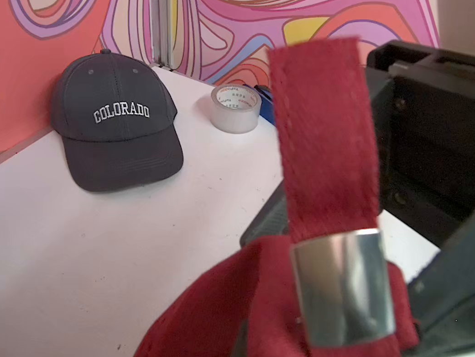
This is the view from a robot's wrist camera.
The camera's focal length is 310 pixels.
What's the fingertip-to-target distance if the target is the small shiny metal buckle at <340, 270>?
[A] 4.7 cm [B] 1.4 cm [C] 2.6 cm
[A]
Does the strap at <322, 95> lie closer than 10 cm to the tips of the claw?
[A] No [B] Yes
[B]
